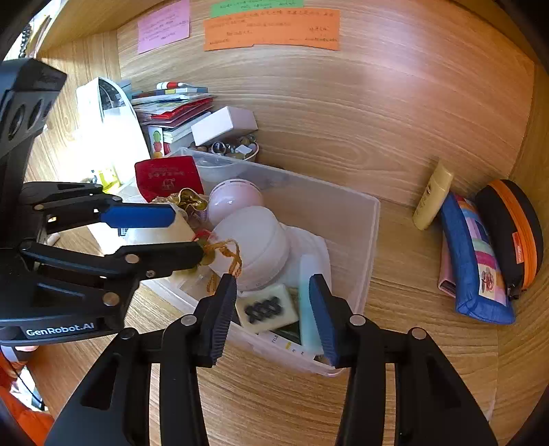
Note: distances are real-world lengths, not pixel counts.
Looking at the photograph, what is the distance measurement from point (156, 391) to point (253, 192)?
210 millimetres

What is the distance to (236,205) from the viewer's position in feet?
0.654

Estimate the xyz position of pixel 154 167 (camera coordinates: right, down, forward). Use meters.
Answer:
(-0.134, -0.069, 0.209)

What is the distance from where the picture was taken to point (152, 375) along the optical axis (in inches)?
5.13

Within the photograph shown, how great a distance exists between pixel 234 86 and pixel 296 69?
0.102m

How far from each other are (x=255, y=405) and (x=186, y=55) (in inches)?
18.42

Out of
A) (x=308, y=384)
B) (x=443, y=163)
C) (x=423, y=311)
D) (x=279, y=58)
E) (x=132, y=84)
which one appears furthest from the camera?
(x=132, y=84)

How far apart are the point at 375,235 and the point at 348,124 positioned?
185mm

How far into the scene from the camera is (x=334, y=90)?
0.754 ft

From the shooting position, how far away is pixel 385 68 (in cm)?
18.0

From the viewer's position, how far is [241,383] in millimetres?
134

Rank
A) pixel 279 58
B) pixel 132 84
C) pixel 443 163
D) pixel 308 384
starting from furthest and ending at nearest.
pixel 132 84
pixel 279 58
pixel 443 163
pixel 308 384

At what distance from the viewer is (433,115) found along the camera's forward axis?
0.618 feet

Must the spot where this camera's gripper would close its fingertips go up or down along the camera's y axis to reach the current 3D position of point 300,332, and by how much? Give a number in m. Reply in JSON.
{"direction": "down", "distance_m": 0.024}

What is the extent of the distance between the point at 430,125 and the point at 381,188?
0.130 metres

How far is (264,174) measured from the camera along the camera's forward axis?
0.722 feet

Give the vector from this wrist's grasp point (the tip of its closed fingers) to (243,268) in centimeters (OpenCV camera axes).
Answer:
(-2.0, -0.9, 1.0)

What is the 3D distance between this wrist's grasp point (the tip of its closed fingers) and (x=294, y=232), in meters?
0.073

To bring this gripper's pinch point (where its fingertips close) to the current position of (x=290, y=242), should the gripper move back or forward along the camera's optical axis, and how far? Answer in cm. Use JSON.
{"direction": "forward", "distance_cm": 3.9}

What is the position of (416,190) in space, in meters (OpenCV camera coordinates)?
(0.225, -0.059, 0.271)

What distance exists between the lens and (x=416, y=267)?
8.30 inches

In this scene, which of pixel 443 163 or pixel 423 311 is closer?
pixel 423 311

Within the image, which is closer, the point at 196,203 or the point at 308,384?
the point at 308,384

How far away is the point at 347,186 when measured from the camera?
31.7cm

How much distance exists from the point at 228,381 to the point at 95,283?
0.127 metres

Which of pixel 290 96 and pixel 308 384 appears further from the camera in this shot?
pixel 290 96

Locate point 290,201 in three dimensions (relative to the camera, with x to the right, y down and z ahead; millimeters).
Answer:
(21, -30, 231)
